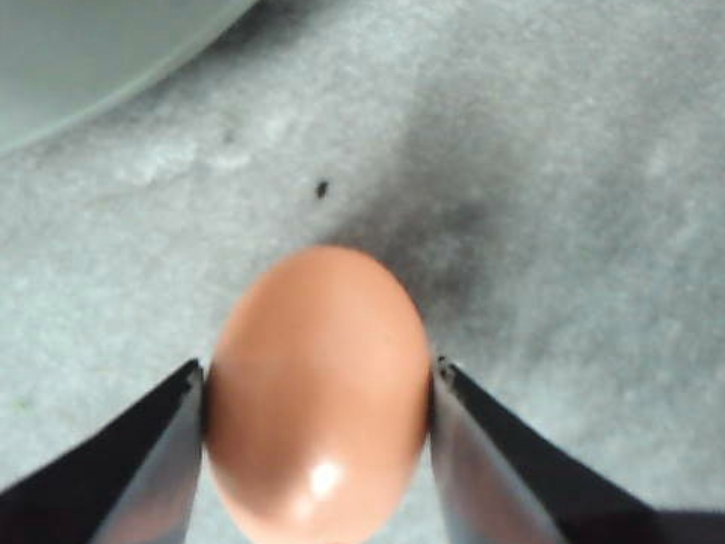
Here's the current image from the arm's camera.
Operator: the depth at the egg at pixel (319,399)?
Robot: 11.0cm
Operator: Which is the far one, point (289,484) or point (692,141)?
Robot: point (692,141)
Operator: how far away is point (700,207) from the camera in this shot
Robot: 14.0cm
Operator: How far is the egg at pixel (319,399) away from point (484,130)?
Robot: 6.8cm
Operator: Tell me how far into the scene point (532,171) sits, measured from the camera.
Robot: 14.2cm
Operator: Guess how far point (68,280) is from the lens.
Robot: 15.7cm
